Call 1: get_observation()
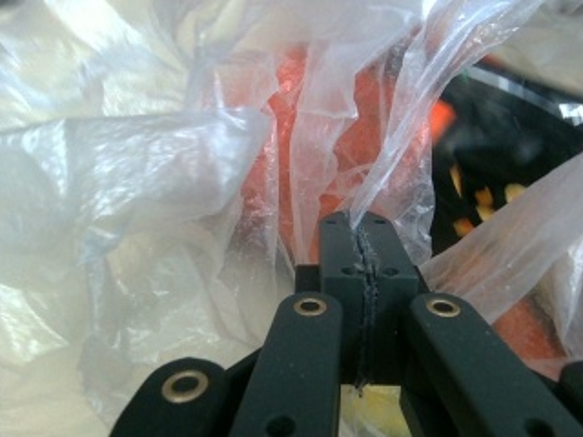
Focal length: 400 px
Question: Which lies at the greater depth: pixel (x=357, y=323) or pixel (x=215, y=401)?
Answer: pixel (x=357, y=323)

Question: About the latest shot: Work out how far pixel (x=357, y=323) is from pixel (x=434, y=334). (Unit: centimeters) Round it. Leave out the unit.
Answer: 2

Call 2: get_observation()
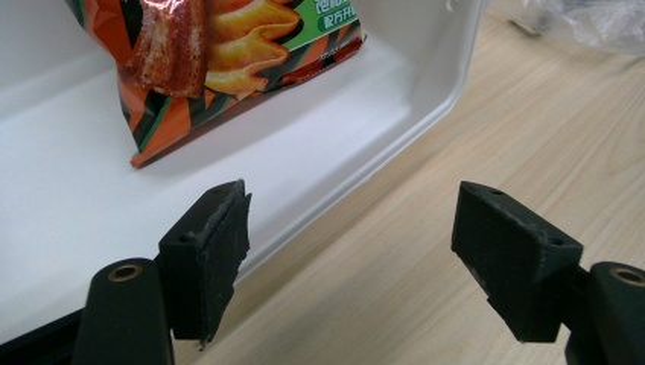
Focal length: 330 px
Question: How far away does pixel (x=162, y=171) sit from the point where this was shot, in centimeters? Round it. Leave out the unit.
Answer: 19

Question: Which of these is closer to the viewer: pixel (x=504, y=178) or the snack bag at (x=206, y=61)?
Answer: snack bag at (x=206, y=61)

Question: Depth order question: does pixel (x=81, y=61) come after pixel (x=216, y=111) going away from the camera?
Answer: yep

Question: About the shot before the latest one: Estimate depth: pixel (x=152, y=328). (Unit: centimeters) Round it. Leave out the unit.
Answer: 17

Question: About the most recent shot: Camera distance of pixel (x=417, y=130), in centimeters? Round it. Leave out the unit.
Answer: 18

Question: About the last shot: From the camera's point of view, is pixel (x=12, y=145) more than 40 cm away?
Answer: nope

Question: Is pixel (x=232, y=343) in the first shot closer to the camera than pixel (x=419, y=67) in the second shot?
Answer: yep

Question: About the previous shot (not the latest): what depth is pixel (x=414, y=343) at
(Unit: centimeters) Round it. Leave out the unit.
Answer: 7

